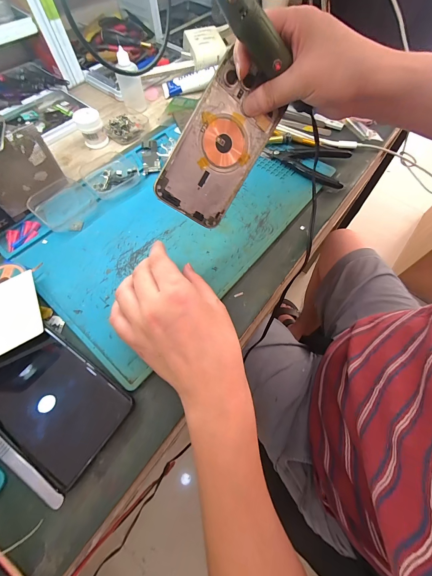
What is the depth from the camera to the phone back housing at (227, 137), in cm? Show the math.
Edge pixels: (256, 78), (180, 212)
True size parallel to the image plane: about 15.4 cm
Apparent size = sqrt((256 - 180)^2 + (212 - 78)^2) = 154 px
Focal length: about 260 px
Depth = focal length * true size / apparent size = 260 * 15.4 / 154 = 26.0 cm
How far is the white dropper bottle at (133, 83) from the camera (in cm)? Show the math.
Edge pixels: (119, 46), (139, 113)
True size parallel to the image plane: about 10.9 cm
Apparent size = sqrt((139 - 119)^2 + (113 - 46)^2) = 70 px
Depth = focal length * true size / apparent size = 260 * 10.9 / 70 = 40.5 cm
